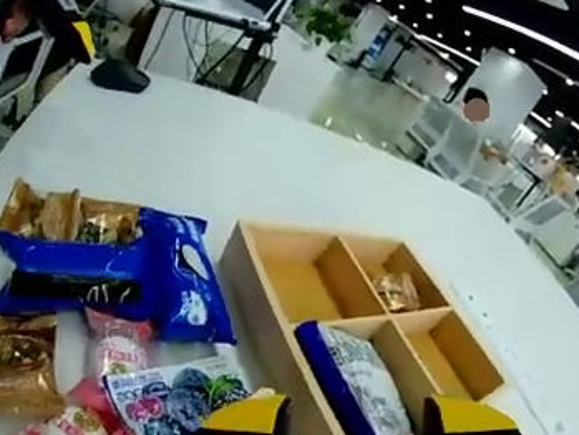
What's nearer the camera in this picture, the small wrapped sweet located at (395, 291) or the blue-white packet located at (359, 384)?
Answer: The blue-white packet
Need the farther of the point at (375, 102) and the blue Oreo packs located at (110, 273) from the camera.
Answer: The point at (375, 102)
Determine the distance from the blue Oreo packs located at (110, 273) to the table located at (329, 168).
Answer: 441mm
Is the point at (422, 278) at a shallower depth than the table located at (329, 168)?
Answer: Yes
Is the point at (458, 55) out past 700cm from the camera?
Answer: No
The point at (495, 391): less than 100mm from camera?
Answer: No
